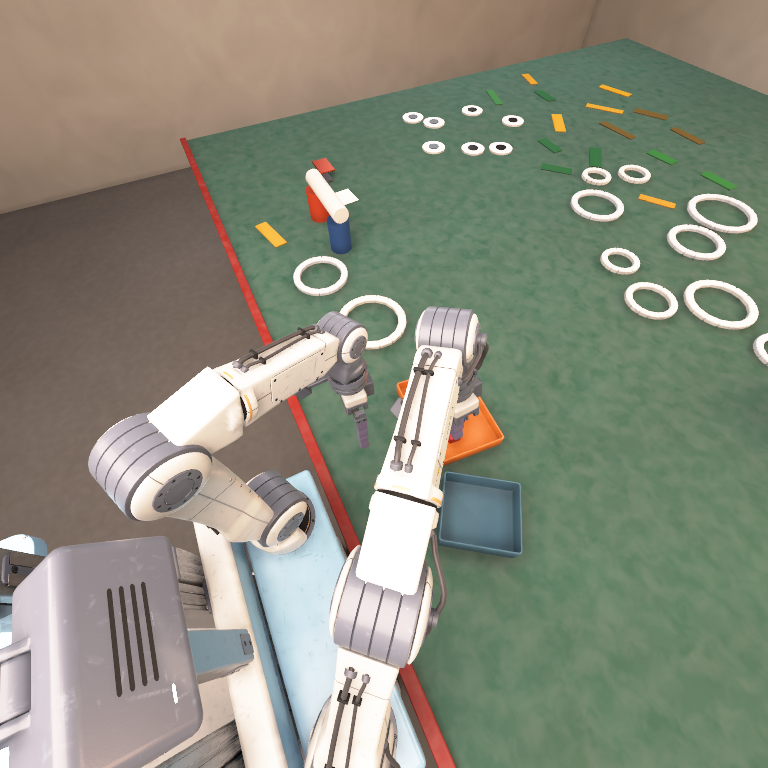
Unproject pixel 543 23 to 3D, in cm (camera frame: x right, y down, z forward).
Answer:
(152.4, -344.5, 361.2)

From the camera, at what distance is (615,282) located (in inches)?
52.39

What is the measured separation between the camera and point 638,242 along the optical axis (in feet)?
4.739

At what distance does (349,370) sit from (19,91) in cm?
352.0

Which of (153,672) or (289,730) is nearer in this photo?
(153,672)

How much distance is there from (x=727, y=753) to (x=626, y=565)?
31.8cm

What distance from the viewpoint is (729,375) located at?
1116mm

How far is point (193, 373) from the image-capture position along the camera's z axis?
81.20 inches

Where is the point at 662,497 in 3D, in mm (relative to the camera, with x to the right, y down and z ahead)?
(684, 279, 929)

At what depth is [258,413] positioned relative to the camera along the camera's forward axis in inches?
18.13

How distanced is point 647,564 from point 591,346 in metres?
0.622

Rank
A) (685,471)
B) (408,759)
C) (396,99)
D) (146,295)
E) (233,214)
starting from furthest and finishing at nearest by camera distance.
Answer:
(146,295) → (396,99) → (233,214) → (685,471) → (408,759)

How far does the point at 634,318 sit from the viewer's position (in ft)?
4.069

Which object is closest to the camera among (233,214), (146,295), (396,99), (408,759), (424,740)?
(408,759)

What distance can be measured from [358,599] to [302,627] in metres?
0.446

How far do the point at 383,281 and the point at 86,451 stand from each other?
1.663m

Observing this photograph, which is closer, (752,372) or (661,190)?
(752,372)

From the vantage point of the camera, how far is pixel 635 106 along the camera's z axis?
205.0 centimetres

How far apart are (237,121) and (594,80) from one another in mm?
2629

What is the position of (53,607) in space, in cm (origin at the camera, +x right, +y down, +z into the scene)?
(-22.1, 14.9, 25.3)

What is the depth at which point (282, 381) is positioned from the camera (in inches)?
18.49

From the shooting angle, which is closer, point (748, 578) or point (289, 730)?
point (289, 730)

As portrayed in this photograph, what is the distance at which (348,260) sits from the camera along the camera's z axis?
1.415 meters
